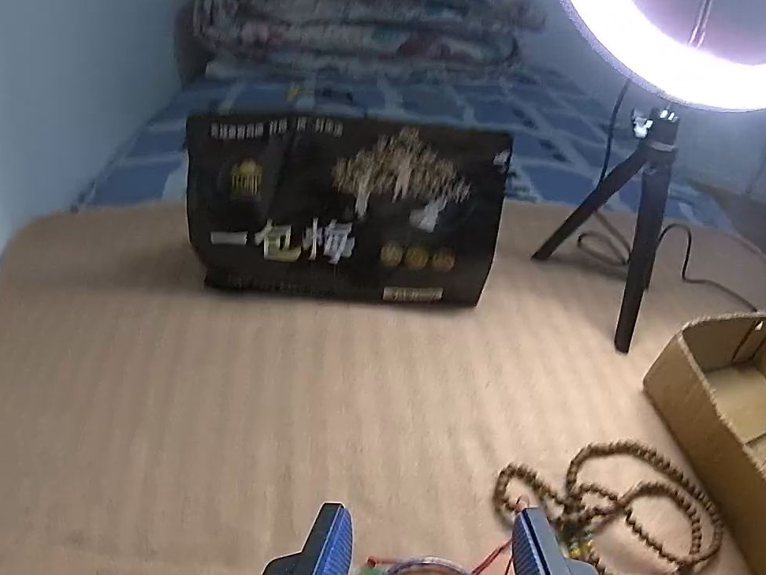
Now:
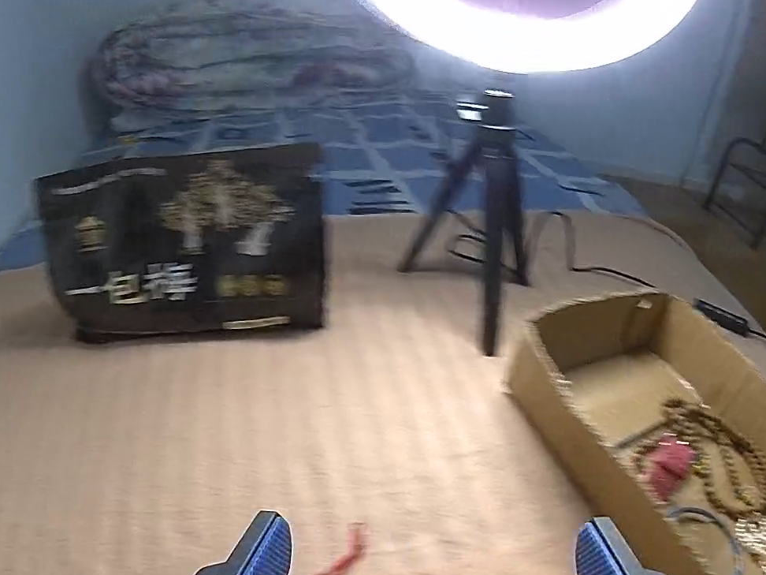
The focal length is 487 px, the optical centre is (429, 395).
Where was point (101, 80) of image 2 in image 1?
[199, 25]
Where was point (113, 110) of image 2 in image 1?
[207, 55]
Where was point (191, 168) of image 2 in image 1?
[375, 133]
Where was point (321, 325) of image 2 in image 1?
[476, 304]
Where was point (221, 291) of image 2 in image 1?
[384, 259]
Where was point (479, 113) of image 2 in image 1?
[644, 130]
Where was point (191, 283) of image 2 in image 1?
[350, 247]
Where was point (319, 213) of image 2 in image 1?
[500, 198]
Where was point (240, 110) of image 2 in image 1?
[340, 72]
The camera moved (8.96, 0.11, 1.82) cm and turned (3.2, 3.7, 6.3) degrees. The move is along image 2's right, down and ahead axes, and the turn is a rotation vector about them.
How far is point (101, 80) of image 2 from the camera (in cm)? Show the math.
In image 1: (199, 25)
Lens distortion: too large to triangulate
Estimated depth: about 66.0 cm
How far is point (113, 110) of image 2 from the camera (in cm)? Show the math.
In image 1: (207, 55)
Lens distortion: too large to triangulate
Estimated depth: about 73.1 cm
